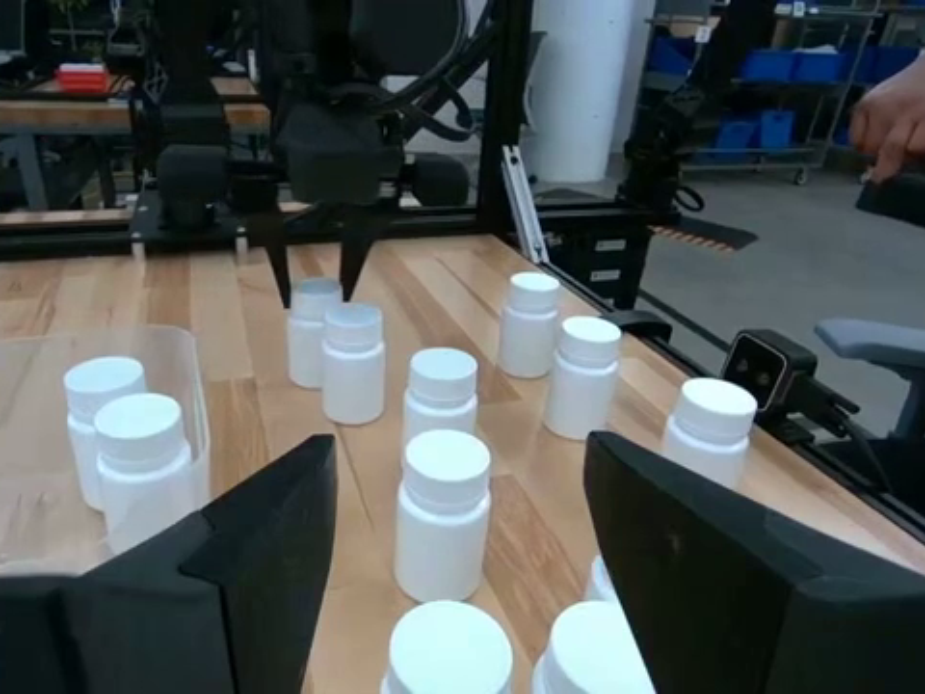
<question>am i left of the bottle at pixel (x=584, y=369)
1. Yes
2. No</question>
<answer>1.</answer>
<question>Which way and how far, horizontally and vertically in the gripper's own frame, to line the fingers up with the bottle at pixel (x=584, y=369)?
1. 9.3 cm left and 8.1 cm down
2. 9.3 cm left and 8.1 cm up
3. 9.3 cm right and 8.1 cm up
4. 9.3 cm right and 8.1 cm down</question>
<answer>4.</answer>
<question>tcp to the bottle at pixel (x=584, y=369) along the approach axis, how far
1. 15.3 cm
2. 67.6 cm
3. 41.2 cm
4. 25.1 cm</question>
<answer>4.</answer>
